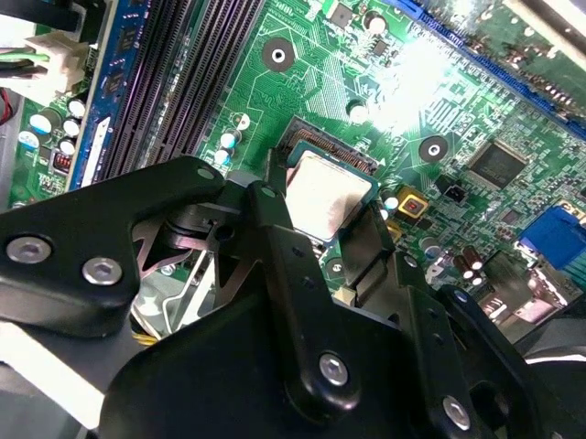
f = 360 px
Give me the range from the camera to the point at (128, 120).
Roughly 0.141m from the viewpoint.
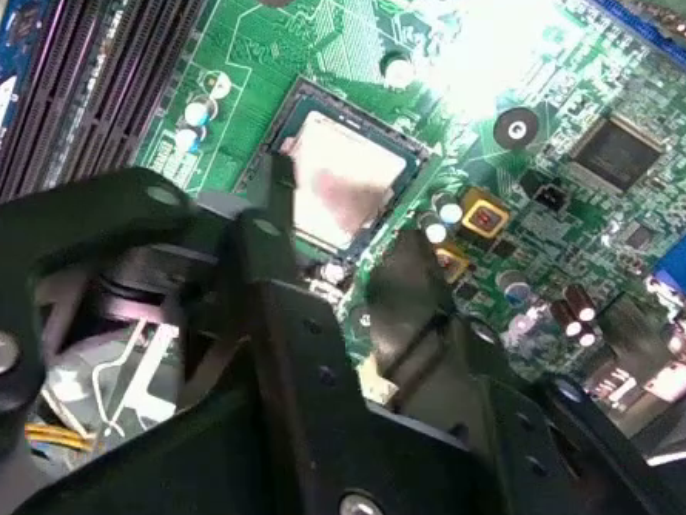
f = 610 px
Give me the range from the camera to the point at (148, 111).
Roughly 0.159m from the viewpoint.
